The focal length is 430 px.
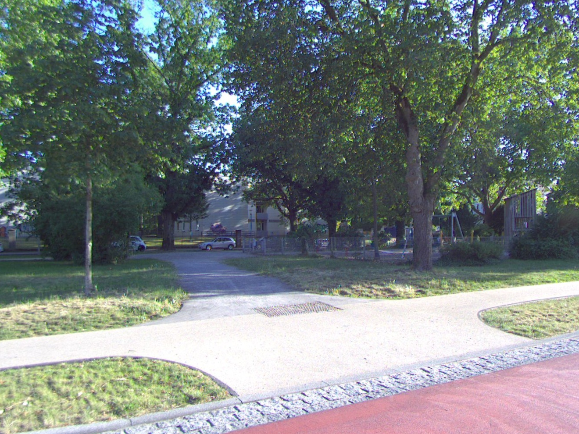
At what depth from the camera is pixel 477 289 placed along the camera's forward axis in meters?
10.6

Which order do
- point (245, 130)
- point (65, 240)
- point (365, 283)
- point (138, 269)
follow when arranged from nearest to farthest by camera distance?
1. point (365, 283)
2. point (245, 130)
3. point (138, 269)
4. point (65, 240)

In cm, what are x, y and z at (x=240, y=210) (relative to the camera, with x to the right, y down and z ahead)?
(-770, -98, 6711)

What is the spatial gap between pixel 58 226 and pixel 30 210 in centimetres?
459

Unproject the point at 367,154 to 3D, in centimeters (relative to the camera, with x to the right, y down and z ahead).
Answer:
(270, -209, 1500)

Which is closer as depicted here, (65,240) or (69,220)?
(69,220)

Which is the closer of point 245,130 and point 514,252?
point 245,130

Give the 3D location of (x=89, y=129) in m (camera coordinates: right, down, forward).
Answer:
(-4.07, -1.70, 8.81)

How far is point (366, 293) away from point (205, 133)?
2215 cm

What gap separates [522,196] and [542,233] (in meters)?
8.78

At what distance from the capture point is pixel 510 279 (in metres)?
12.7

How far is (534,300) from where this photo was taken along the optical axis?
936 cm

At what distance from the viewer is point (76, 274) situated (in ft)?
44.2

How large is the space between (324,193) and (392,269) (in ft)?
74.6

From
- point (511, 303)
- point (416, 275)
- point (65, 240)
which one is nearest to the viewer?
point (511, 303)

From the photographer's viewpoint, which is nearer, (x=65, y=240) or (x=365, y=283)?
(x=365, y=283)

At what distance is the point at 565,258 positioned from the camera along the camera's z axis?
711 inches

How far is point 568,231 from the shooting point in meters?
20.1

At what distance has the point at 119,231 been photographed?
2012 centimetres

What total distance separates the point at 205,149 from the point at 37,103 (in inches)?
912

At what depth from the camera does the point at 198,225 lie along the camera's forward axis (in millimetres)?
64330

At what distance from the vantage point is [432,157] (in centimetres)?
1353

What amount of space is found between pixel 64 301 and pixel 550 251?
1955 centimetres
